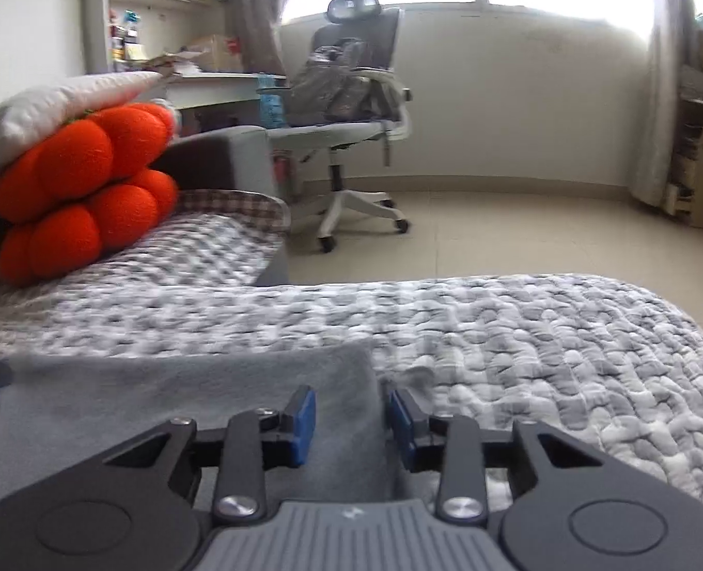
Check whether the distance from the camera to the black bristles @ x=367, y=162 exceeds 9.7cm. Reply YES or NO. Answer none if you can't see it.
none
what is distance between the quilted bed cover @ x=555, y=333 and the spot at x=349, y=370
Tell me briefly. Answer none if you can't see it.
The real-world distance between the quilted bed cover @ x=555, y=333 and the spot at x=349, y=370 is approximately 14.9cm.
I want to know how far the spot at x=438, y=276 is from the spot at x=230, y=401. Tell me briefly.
The straight-line distance between the spot at x=438, y=276 and the spot at x=230, y=401 is 111.3cm.
